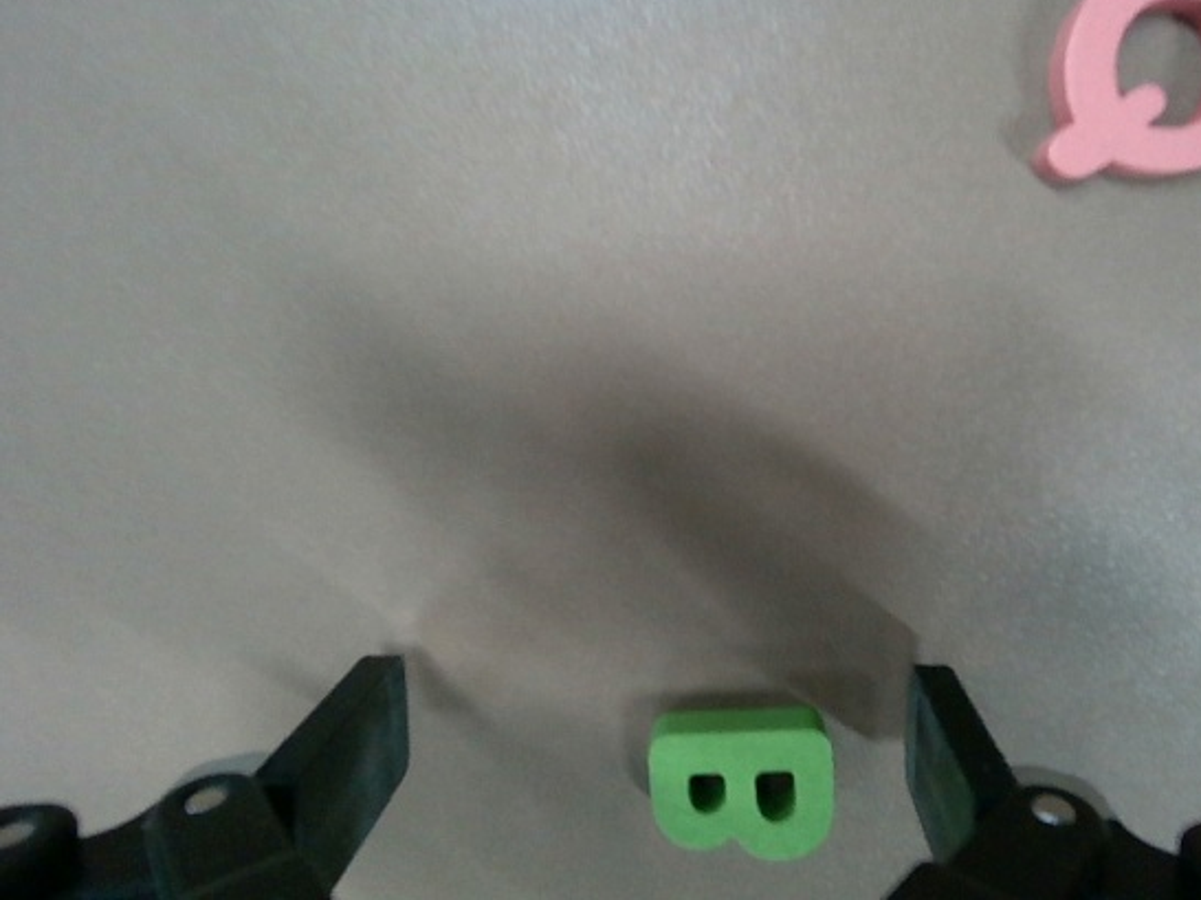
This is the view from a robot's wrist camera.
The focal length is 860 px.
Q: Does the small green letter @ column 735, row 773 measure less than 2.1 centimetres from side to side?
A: no
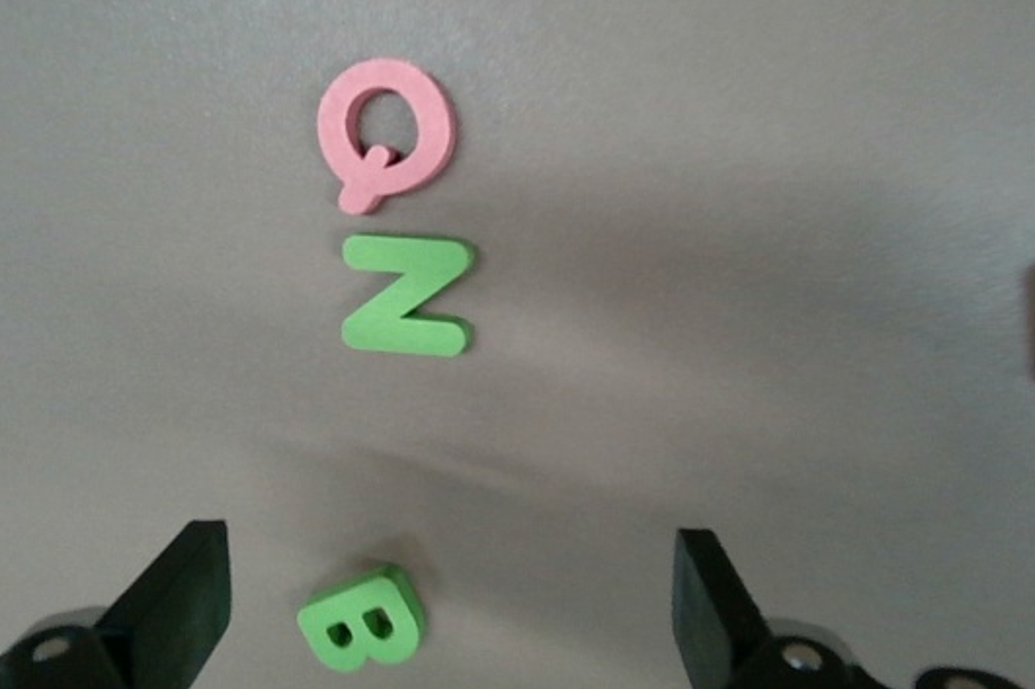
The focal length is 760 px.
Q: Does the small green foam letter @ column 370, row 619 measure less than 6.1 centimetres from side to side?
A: yes
